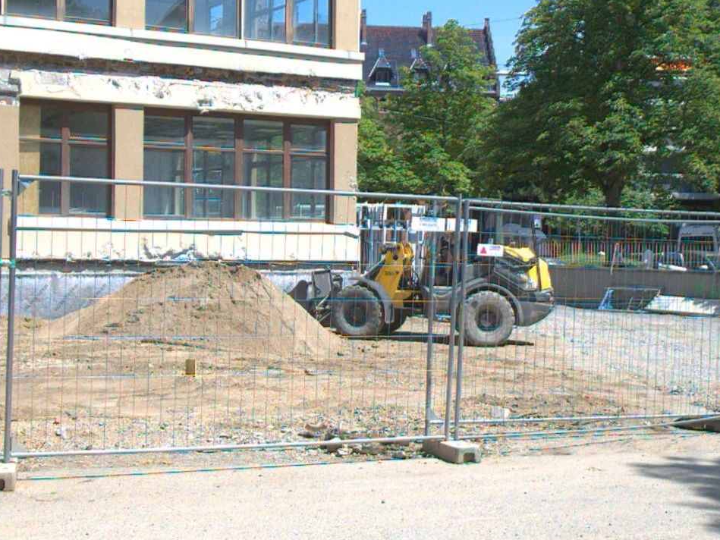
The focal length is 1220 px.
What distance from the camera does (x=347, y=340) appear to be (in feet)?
67.3

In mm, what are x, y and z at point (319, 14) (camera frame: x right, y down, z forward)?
(-1115, -6596, 33092)

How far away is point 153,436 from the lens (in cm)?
1046

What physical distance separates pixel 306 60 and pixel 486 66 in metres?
15.2

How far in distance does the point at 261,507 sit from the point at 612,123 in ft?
107

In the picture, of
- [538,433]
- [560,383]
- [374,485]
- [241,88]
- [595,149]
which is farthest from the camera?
[595,149]

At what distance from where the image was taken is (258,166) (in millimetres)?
30472

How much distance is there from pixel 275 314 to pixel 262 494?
11.1 meters

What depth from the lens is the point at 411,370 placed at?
55.6 feet

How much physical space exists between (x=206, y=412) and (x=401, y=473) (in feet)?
11.0

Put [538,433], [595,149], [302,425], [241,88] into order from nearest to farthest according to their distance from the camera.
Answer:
[538,433], [302,425], [241,88], [595,149]

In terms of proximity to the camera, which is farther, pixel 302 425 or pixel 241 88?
pixel 241 88

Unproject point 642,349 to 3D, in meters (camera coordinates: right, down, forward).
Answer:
(4.85, 1.30, 21.06)

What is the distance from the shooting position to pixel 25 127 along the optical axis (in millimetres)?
27573

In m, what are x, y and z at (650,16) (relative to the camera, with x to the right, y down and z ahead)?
(10.19, -8.48, 43.04)

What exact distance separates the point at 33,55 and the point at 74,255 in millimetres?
4351

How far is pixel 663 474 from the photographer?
30.2 ft

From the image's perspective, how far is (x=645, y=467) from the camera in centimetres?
940

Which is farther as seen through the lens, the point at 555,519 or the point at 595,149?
the point at 595,149

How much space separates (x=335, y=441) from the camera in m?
9.32

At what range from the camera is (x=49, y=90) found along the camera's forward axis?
2749cm

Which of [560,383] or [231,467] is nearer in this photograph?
[231,467]

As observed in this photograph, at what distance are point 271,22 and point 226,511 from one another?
28994 millimetres
